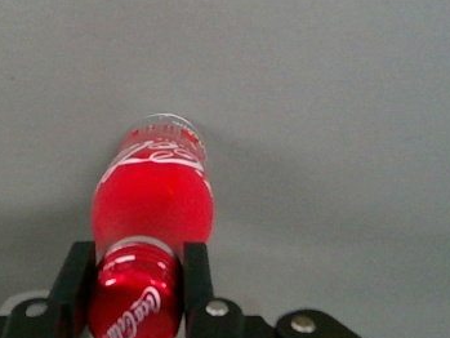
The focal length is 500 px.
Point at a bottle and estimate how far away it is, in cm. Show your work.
Location: (152, 205)
Edges: (93, 234), (207, 238)
Size in pixels = √((207 - 93)² + (238 - 234)²) = 114 px
Actual size ≈ 4.2 cm
Distance from the camera = focal length × actual size / size in pixels = 500 × 4.2 / 114 = 18.4 cm
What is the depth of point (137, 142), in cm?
24.0
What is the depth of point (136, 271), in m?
0.132
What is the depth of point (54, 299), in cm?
11.5
